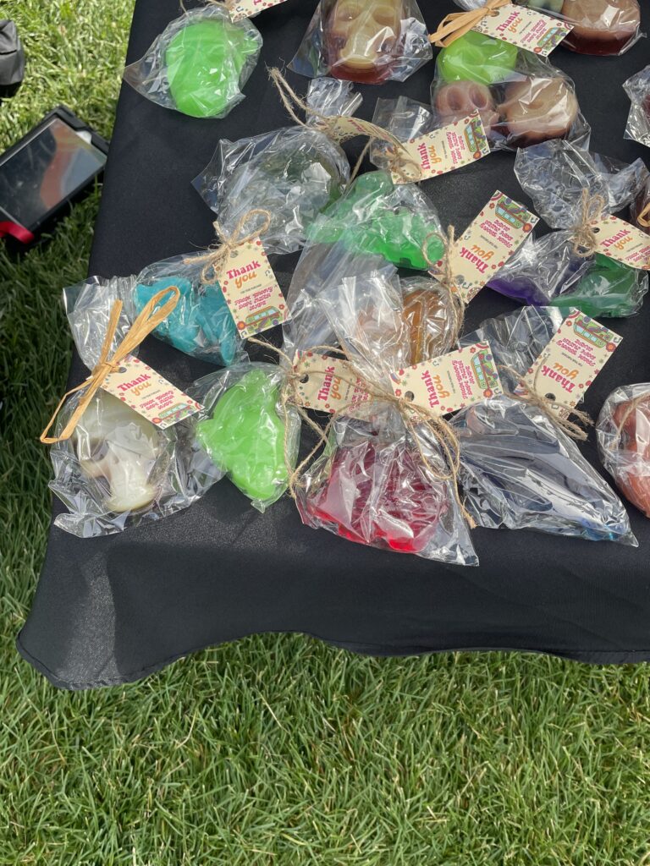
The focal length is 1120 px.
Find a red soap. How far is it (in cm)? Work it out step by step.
Location: (377, 498)
Opposite edges: (309, 491), (447, 508)
Size in the image = sqrt((447 - 309)^2 + (508 - 491)^2) = 139 px
True size ≈ 8.0 cm
Depth = focal length * true size / size in the image = 1120 * 8.0 / 139 = 64.5 cm
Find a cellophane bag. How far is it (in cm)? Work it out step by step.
Location: (382, 443)
Opposite edges: (353, 277), (399, 550)
Size in the image = sqrt((399 - 353)^2 + (550 - 277)^2) = 277 px
True size ≈ 16.0 cm
Depth = focal length * true size / size in the image = 1120 * 16.0 / 277 = 64.7 cm
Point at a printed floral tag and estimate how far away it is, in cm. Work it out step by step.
Location: (449, 380)
Opposite edges: (393, 391), (498, 370)
Size in the image = sqrt((498 - 393)^2 + (391 - 370)^2) = 107 px
True size ≈ 6.1 cm
Depth = focal length * true size / size in the image = 1120 * 6.1 / 107 = 63.9 cm
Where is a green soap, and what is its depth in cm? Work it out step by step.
Location: (249, 437)
Opposite edges: (240, 379), (257, 498)
Size in the image = sqrt((257 - 240)^2 + (498 - 379)^2) = 120 px
True size ≈ 7.1 cm
Depth = focal length * true size / size in the image = 1120 * 7.1 / 120 = 66.3 cm
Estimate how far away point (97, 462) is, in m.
0.643
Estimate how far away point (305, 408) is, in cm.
66.7
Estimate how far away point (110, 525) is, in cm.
64.3
